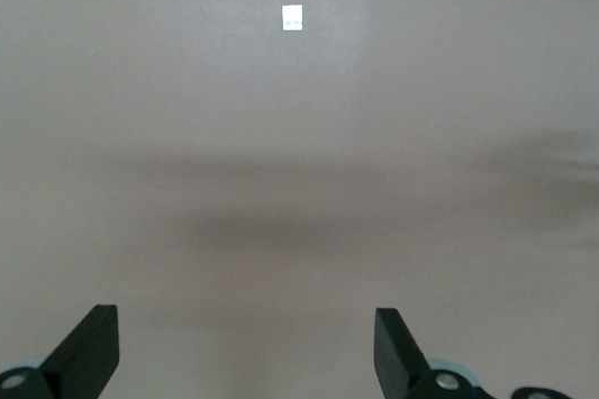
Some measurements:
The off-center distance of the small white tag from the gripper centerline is 2.8 centimetres right.
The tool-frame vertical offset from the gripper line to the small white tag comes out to 20.2 centimetres up.
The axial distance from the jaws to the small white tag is 39.7 centimetres.
